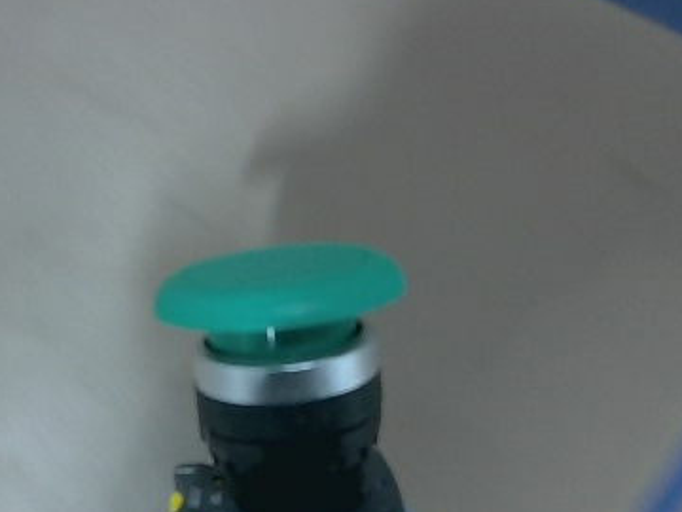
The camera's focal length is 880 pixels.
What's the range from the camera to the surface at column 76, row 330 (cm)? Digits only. 20.9
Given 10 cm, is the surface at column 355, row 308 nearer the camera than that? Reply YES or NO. NO
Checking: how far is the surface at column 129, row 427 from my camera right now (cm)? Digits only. 21.6
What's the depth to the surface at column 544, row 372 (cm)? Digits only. 22.2
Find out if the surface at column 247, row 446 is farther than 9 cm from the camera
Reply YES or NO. YES
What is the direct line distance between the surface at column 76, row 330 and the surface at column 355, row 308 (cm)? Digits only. 9.6
